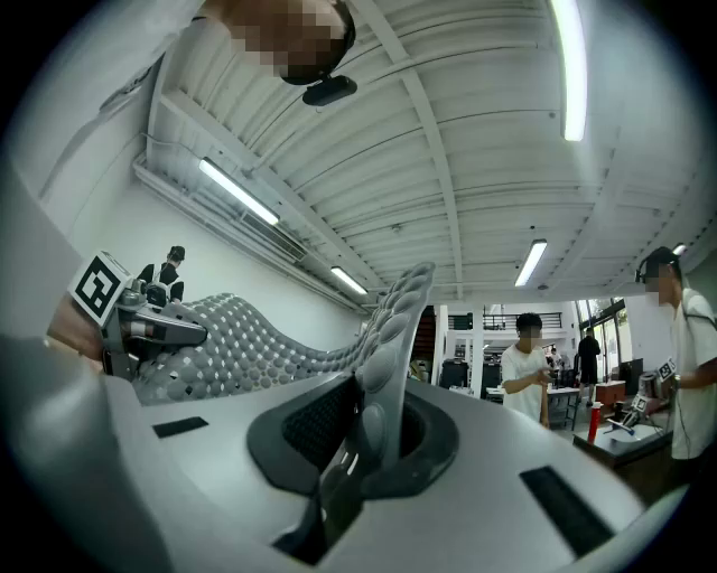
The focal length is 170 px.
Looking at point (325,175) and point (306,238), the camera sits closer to point (325,175).
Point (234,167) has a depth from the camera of 1.53 m.
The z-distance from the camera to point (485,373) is 2.84 m.
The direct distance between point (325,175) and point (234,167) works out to 1.19 m.
